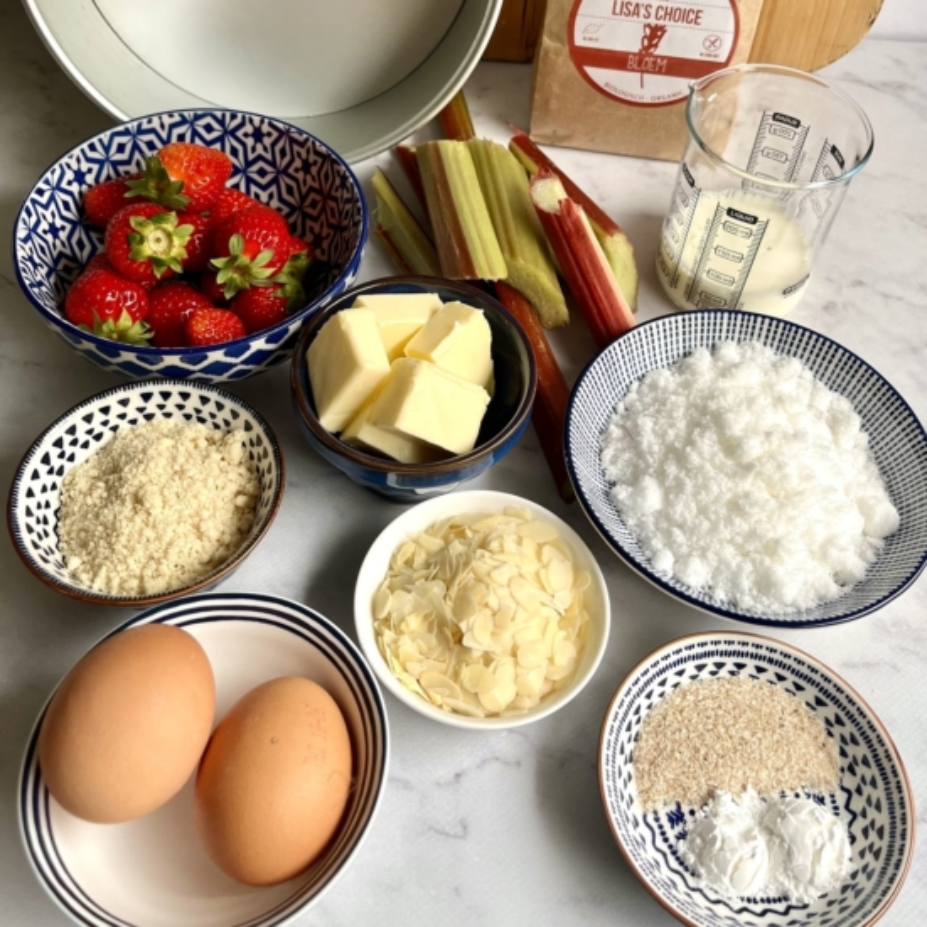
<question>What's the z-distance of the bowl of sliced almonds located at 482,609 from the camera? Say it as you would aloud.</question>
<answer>Four hundred forty-one millimetres</answer>
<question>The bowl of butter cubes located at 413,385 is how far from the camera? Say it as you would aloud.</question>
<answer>Four hundred fifty millimetres</answer>
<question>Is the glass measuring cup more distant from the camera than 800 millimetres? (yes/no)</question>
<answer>No</answer>
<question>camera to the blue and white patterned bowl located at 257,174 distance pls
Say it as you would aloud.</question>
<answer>Five hundred fifty-one millimetres</answer>
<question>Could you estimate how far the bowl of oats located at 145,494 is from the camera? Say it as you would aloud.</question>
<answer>Four hundred fifty-six millimetres</answer>
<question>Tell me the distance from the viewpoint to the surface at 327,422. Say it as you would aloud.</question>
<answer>Four hundred sixty-three millimetres</answer>
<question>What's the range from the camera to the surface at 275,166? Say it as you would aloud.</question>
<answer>Five hundred forty-eight millimetres</answer>
